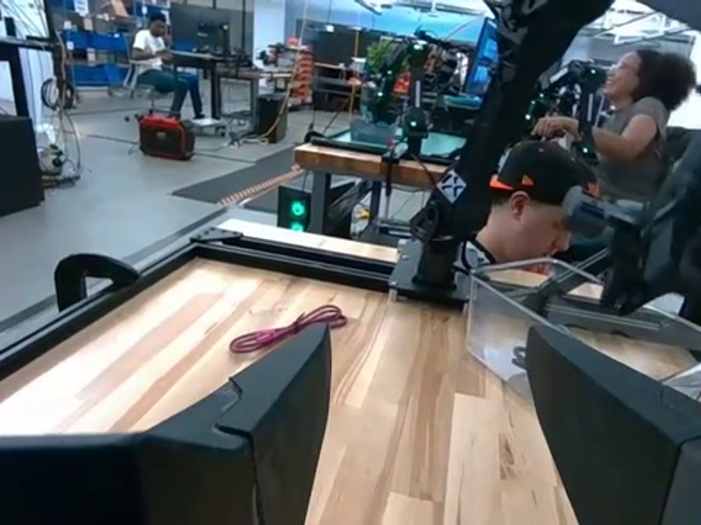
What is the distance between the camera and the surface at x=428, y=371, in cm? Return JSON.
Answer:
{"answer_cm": 52.3}
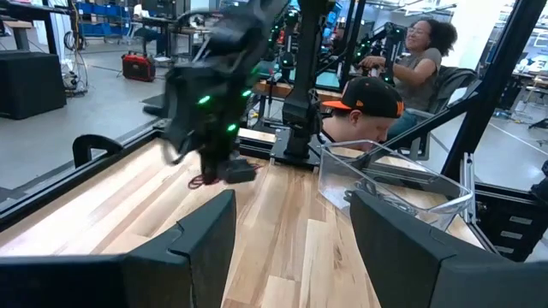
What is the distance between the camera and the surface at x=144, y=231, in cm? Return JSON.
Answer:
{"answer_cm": 41.5}
